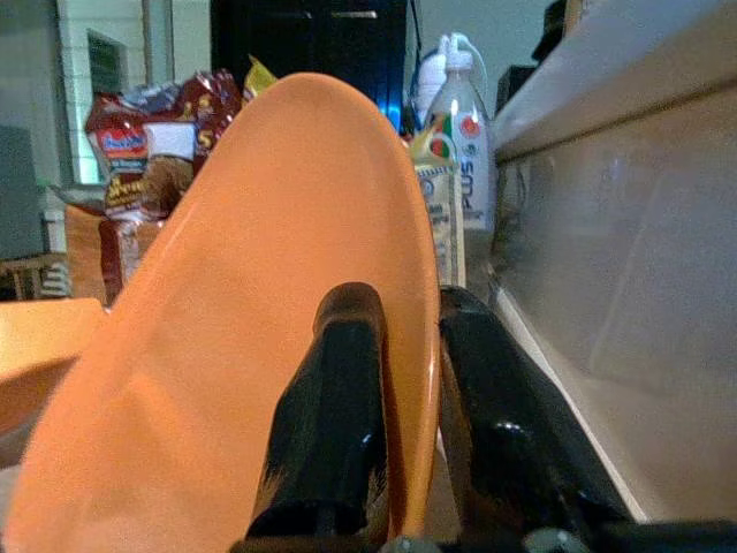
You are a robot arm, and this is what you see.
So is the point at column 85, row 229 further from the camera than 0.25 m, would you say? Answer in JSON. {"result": true}
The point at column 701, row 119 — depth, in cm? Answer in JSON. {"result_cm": 15}
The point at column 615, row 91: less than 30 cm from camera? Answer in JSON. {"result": true}
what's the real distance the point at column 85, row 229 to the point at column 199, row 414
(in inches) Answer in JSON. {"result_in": 20}
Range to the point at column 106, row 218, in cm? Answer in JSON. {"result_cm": 54}
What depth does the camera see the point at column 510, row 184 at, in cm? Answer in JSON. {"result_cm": 51}
